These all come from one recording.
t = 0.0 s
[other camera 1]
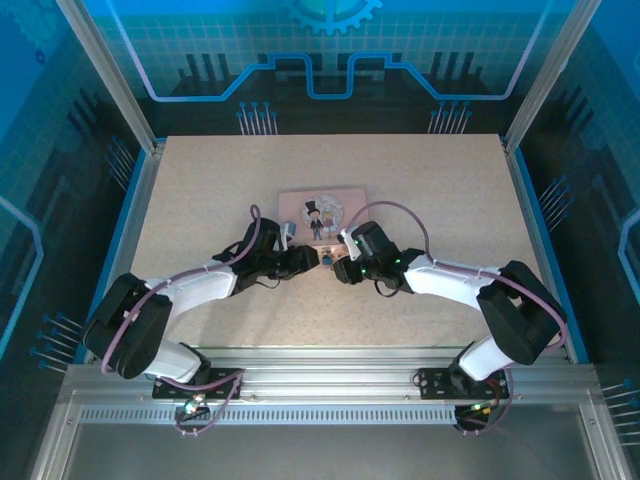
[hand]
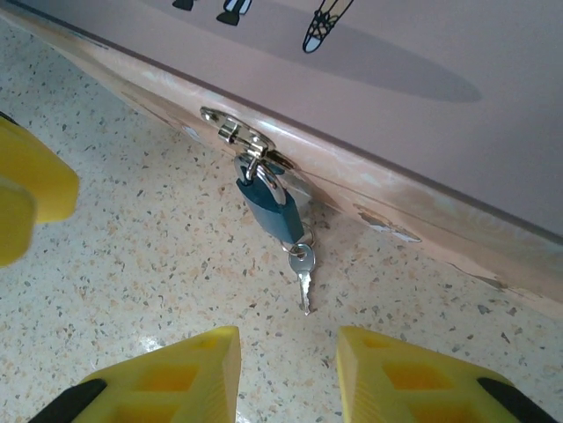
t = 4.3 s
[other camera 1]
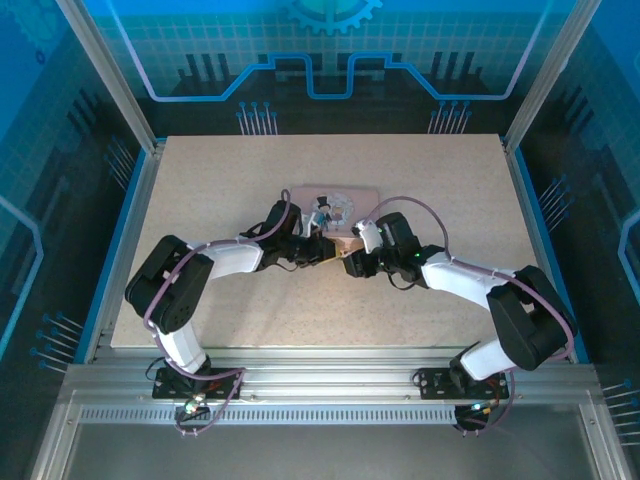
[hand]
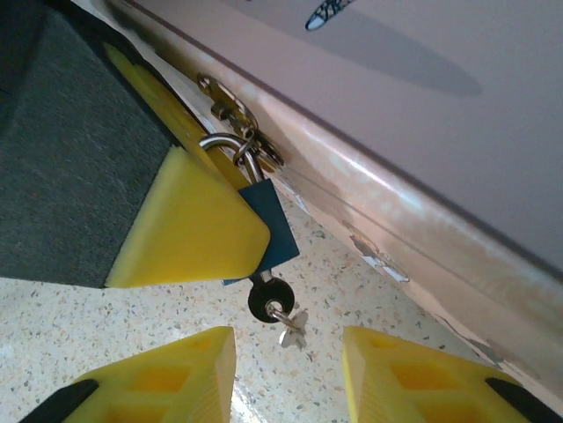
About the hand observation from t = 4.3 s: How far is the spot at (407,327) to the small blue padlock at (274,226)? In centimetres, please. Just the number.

8.8

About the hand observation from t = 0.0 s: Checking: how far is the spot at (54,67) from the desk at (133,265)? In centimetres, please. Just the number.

14.6

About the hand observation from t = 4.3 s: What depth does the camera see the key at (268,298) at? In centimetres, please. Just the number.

10.2

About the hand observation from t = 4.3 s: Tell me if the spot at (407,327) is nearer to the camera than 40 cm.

yes

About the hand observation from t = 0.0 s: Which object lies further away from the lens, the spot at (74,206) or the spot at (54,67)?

spot at (54,67)

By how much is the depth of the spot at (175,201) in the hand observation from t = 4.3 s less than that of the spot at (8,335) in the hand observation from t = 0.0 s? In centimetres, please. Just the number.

11.1

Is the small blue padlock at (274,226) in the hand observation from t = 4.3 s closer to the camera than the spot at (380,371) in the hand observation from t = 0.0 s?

no

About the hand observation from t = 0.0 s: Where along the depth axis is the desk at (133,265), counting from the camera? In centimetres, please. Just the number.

17.5

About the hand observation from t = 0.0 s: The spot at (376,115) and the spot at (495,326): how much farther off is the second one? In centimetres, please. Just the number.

6.2

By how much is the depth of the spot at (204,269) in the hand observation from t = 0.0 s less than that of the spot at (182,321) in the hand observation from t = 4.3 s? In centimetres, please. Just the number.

2.6

